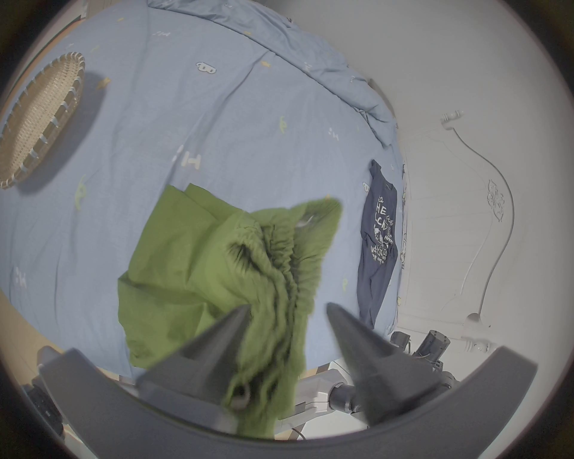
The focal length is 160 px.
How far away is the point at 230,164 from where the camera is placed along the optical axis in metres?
0.259

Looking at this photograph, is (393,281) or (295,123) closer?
(295,123)

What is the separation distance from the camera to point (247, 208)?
27.3cm

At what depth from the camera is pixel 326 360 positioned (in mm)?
365

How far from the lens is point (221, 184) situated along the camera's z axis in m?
0.249

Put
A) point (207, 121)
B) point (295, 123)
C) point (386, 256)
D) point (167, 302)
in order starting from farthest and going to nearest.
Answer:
1. point (386, 256)
2. point (295, 123)
3. point (207, 121)
4. point (167, 302)

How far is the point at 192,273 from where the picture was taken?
0.198 metres

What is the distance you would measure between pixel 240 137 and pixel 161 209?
19.6cm

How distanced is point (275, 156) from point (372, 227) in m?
0.414

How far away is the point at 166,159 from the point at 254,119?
20.0cm

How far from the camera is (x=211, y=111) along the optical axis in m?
0.238

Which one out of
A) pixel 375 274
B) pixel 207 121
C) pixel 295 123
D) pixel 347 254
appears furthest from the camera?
pixel 375 274

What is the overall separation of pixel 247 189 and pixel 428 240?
0.919m

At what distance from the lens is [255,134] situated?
0.954 feet

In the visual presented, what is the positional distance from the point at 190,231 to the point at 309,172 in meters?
0.294

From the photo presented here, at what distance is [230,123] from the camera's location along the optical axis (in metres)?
0.260

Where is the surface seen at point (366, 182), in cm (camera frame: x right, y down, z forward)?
(29.8, -17.5, 53.0)

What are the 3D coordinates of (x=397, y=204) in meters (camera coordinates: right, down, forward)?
(0.609, -0.131, 0.736)

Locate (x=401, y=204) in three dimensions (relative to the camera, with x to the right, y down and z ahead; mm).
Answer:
(678, -145, 782)

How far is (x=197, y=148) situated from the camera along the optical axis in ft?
0.739

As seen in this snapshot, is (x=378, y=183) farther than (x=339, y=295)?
Yes

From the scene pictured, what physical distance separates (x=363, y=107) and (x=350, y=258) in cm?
70.0

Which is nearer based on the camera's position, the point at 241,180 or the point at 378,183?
the point at 241,180
